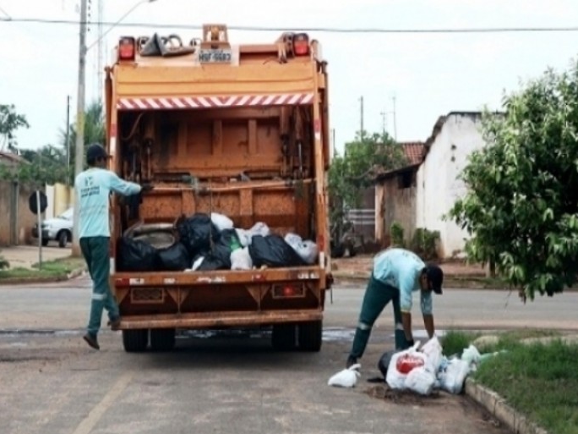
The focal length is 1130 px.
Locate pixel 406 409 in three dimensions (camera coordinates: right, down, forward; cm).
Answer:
(98, 159, 934)

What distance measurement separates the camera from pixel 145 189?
1187 cm

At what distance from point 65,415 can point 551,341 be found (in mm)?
5249

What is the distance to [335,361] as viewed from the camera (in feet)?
39.4

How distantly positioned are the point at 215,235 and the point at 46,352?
255cm

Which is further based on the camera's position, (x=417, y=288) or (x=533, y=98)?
(x=417, y=288)

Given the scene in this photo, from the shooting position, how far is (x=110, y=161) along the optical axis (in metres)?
11.8

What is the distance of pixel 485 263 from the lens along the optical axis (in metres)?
8.40

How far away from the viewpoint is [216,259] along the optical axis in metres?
11.4

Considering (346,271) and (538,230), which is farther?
(346,271)

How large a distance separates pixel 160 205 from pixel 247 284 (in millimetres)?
1939

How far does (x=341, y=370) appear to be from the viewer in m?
11.1

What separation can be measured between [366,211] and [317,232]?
112ft

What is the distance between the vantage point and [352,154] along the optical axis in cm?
4655

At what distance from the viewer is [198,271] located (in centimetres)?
1117

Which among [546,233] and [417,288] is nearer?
[546,233]

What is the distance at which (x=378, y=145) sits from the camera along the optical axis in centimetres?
4881

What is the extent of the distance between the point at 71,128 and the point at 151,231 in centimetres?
5840

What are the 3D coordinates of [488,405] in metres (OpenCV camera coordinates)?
(1.65, 1.56, 9.32)

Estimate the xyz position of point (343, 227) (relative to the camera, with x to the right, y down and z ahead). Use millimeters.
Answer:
(1895, 353, 39168)

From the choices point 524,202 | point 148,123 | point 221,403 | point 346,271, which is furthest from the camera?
point 346,271

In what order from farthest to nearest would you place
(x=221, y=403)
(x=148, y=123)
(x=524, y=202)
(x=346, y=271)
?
(x=346, y=271), (x=148, y=123), (x=221, y=403), (x=524, y=202)

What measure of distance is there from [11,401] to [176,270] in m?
2.52
